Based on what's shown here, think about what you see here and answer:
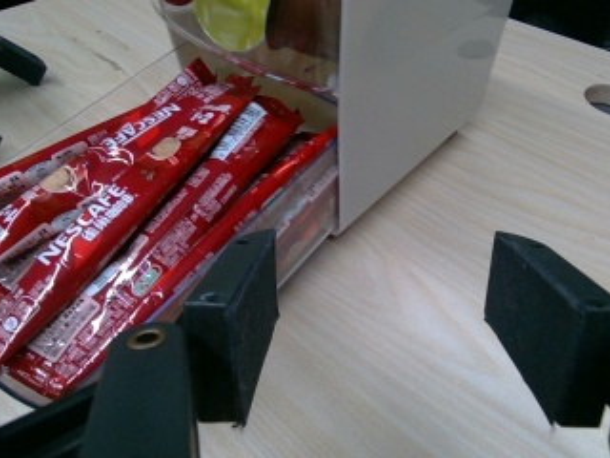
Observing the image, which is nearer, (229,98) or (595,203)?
(229,98)

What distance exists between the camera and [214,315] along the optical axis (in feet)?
0.23

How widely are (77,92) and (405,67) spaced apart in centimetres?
30.2

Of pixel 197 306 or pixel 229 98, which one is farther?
pixel 229 98

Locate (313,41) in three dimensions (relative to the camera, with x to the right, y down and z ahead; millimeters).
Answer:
(3, -68, 150)

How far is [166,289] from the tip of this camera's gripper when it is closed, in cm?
8.2

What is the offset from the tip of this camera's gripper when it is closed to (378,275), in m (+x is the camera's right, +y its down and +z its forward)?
(0.022, 0.020, 0.119)

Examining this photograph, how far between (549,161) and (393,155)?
0.455 ft

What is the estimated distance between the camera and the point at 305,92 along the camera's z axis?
186mm

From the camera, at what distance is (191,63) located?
0.766 feet

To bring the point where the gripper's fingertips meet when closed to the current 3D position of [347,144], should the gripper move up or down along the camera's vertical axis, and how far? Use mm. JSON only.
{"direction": "up", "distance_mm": 44}

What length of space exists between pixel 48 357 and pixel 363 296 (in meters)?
0.14

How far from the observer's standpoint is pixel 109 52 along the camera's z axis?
41.0 centimetres

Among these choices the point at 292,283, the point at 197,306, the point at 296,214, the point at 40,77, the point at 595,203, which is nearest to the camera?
the point at 197,306

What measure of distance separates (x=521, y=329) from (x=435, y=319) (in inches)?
5.16

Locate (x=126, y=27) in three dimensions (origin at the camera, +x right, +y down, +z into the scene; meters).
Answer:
(-0.182, -0.207, 0.442)

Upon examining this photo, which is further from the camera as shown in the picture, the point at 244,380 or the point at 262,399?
the point at 262,399

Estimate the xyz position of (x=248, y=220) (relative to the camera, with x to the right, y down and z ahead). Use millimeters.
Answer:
(-22, -3, 167)

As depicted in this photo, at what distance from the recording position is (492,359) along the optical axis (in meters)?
0.20

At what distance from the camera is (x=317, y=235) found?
212mm

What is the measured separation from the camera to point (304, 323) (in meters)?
0.21

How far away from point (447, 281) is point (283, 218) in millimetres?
102

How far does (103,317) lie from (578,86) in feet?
1.29

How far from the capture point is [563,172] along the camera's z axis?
0.27m

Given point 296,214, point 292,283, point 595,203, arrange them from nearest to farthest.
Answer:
point 296,214 < point 292,283 < point 595,203

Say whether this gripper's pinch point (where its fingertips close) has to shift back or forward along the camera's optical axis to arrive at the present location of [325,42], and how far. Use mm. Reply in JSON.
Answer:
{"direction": "forward", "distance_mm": 36}

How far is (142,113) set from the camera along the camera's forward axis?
0.22 m
